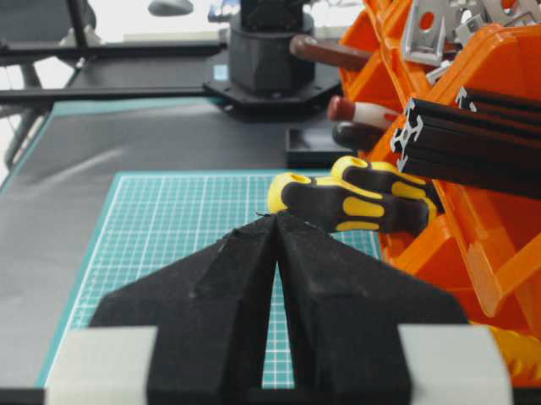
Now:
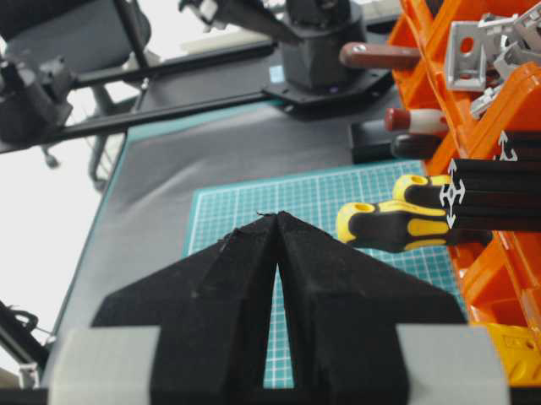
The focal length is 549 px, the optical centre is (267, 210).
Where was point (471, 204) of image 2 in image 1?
[424, 148]
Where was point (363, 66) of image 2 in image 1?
[312, 59]
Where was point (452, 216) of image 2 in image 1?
[404, 158]
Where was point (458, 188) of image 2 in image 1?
[414, 126]
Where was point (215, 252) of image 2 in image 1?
on the gripper
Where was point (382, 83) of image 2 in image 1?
[323, 98]
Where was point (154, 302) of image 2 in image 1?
on the gripper
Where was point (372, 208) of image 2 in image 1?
[308, 181]
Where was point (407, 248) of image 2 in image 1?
[338, 228]
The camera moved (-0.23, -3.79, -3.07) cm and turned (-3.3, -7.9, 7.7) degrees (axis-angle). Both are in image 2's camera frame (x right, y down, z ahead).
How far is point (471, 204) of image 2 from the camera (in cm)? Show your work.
Match in image 1: (424, 148)
Lens distortion: small
With the camera's turn undone = (424, 148) rotated by (3.3, 7.9, -7.7) degrees = (499, 85)
Shift in y = 85 − 204 = -119 px
Pixels from centre = 85 − 210 = -125 px
Depth = (focal length × move down − pixels from centre × move ahead) / shift = (549 × (-3.79) − (-125) × (-3.07)) / (-119) = (-2080.71 − 383.75) / (-119) = -2464.46 / (-119) = 20.7 cm
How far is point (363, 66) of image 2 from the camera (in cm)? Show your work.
Match in image 1: (312, 59)
Lens distortion: small
With the camera's turn undone = (312, 59) rotated by (3.3, 7.9, -7.7) degrees = (367, 11)
Shift in y = 11 − 66 = -55 px
Pixels from centre = 11 − 210 = -199 px
Depth = (focal length × move down − pixels from centre × move ahead) / shift = (549 × (-3.79) − (-199) × (-3.07)) / (-55) = (-2080.71 − 610.93) / (-55) = -2691.64 / (-55) = 48.9 cm
